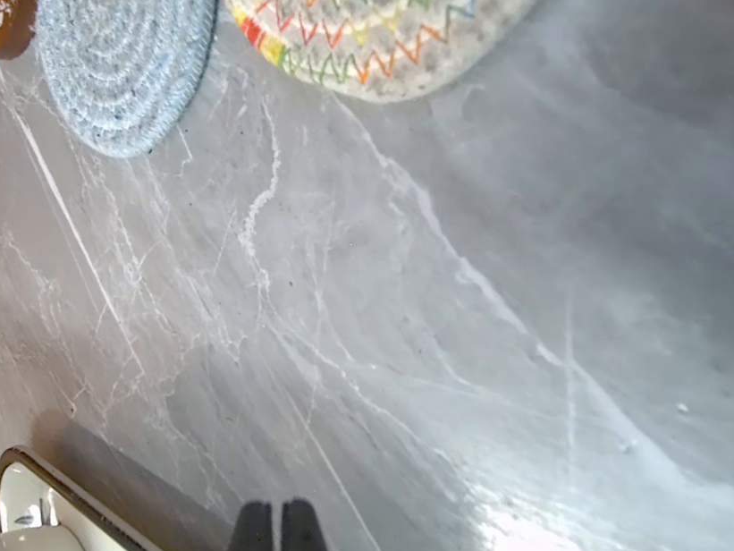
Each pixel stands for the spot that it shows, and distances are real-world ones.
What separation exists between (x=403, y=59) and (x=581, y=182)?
0.042m

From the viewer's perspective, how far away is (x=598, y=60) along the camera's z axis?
0.108 m

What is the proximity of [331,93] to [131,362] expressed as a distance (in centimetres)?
14.0

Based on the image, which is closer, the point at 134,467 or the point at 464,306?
the point at 464,306

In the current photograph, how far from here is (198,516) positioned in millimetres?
221

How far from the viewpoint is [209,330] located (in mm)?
195

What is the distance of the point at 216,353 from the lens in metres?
0.195

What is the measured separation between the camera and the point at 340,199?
0.494 feet

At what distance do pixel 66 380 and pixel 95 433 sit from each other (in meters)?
0.028

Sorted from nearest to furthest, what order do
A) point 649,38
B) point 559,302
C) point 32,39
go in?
point 649,38, point 559,302, point 32,39

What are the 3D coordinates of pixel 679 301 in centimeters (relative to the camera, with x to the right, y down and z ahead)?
(5.2, 0.3, 11.1)

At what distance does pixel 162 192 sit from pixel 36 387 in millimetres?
161

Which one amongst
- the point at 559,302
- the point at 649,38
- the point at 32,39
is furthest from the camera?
the point at 32,39

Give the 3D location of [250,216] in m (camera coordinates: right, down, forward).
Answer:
(-0.034, -0.016, 0.171)

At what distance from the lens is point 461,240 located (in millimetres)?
133

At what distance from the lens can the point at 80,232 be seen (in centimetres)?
23.7

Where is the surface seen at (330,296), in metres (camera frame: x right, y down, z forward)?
(-0.010, 0.004, 0.159)

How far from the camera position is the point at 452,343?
140mm

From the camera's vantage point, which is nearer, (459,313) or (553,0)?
(553,0)

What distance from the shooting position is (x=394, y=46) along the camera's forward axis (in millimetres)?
124

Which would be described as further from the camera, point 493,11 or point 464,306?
point 464,306

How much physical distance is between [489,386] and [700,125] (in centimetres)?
6.3
